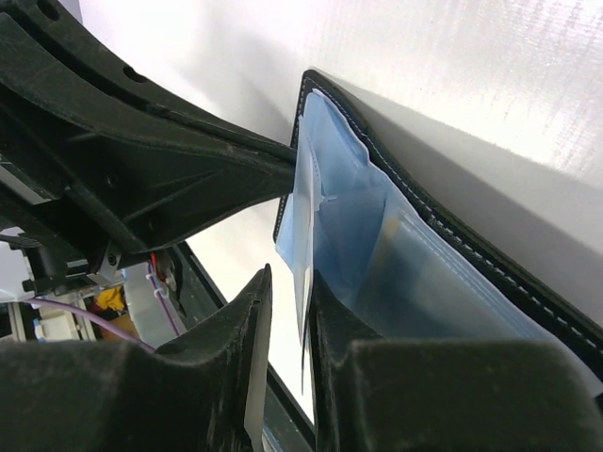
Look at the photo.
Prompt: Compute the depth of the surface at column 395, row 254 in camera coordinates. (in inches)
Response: 5.5 inches

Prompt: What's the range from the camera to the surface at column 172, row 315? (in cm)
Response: 53.4 centimeters

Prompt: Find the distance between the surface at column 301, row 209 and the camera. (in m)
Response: 0.164 meters

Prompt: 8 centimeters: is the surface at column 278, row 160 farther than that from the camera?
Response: yes

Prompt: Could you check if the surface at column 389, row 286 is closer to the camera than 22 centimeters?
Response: yes

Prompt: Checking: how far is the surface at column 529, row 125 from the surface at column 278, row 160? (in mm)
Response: 98 millimeters

